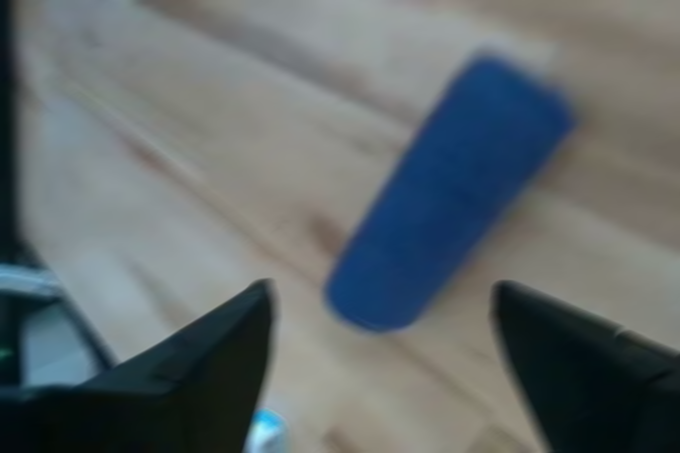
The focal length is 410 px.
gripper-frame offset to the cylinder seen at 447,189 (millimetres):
right: 19 / up: 23 / forward: 27
